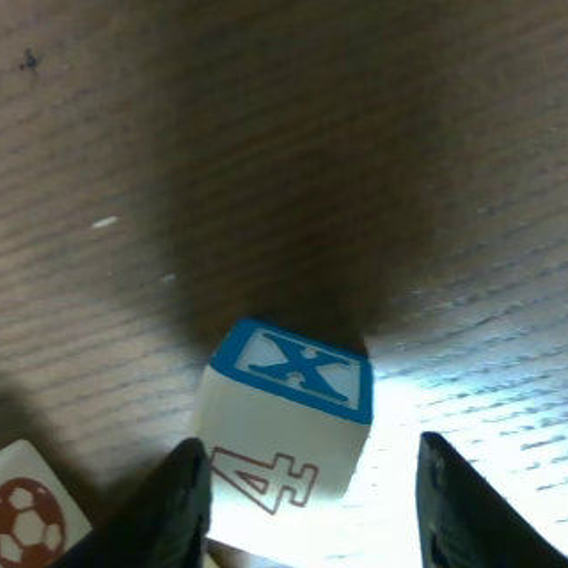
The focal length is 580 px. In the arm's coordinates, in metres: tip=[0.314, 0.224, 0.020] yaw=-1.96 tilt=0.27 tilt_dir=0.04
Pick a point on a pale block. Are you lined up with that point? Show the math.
Pale block: pixel (281, 418)
Spot straight below the gripper: (300, 485)
Offset right in the image ≈ -0.004 m
Offset up in the image ≈ 0.011 m
Image right, in the arm's axes = (cos(yaw), sin(yaw)) = (cos(-1.96), sin(-1.96)) = (-0.379, -0.925)
Image up, in the arm's axes = (-sin(yaw), cos(yaw)) = (0.925, -0.379)
Move = offset right × image right + offset up × image up = -0.004 × (-0.379, -0.925) + 0.011 × (0.925, -0.379) = (0.012, 0.000) m
Goal = tip + move = (0.314, 0.224) + (0.012, 0.000) = (0.326, 0.224) m
Length of the move = √(0.012² + 0.000²) = 0.012 m
Lined up (within 0.02 m)? 0.012 < 0.02, so yes
